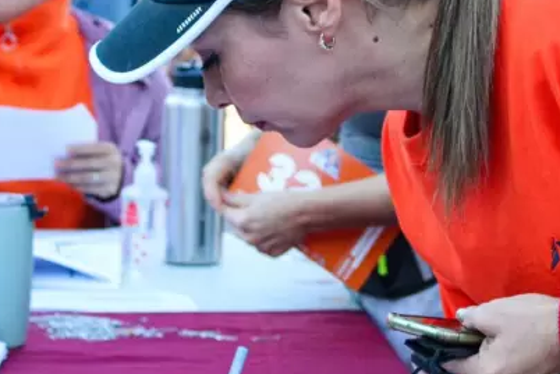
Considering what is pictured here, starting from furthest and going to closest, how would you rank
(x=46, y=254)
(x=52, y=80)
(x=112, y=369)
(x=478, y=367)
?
(x=52, y=80) → (x=46, y=254) → (x=112, y=369) → (x=478, y=367)

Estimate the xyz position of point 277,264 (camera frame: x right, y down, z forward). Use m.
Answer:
(0.00, 0.15, 2.59)

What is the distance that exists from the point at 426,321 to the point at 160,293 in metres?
1.21

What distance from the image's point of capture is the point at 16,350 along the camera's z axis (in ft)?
6.41

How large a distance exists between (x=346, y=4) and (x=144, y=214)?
132cm

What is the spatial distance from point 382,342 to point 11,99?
1.19 metres

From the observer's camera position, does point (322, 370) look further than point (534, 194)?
Yes

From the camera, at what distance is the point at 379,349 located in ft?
6.68

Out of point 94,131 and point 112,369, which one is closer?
point 112,369

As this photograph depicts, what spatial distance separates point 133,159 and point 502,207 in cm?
182

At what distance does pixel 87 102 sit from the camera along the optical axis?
9.80ft

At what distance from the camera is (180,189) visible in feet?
8.18

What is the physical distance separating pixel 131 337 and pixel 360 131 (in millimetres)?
548

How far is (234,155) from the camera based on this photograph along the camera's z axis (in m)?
2.13

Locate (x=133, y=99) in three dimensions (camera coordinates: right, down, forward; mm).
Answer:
(-323, -193, 3013)

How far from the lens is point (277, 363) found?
76.9 inches

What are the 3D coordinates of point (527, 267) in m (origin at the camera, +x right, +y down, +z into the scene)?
(0.22, 0.07, 1.20)

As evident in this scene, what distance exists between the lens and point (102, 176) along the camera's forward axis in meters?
2.72

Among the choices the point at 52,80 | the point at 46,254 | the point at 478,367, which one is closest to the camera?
the point at 478,367

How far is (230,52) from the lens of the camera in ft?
3.91

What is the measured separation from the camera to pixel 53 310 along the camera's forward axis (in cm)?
220

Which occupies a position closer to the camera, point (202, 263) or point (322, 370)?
point (322, 370)

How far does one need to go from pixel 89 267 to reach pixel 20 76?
682 millimetres
